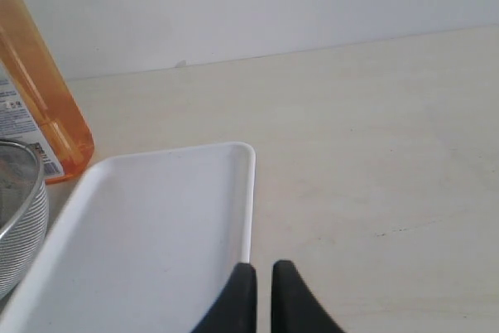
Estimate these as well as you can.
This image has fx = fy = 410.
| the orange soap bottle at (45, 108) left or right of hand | Left |
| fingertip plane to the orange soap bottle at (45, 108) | 12.9 in |
